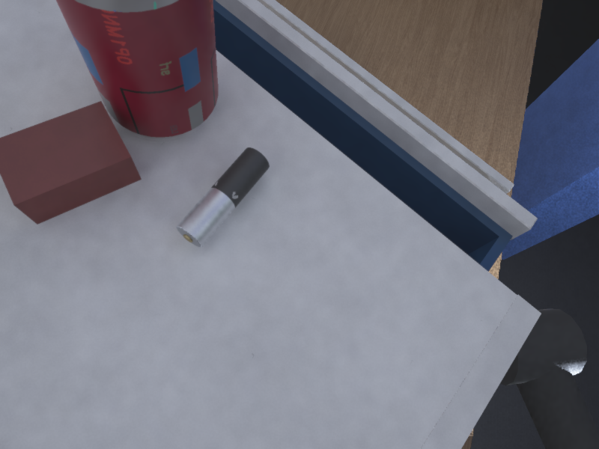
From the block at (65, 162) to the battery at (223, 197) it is 8.4 centimeters.
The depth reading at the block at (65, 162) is 22.4 centimeters.
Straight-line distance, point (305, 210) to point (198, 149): 7.8 centimeters.
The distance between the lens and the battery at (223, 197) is 24.0 centimeters.
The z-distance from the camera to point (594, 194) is 142.4 centimeters.
